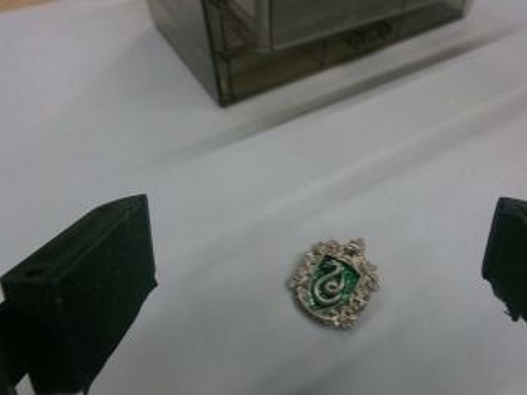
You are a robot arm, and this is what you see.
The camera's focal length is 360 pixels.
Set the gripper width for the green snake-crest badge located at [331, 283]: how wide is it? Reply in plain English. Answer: Approximately 1.2 inches.
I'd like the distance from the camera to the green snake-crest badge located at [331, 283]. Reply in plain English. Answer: That's 6.0 inches.
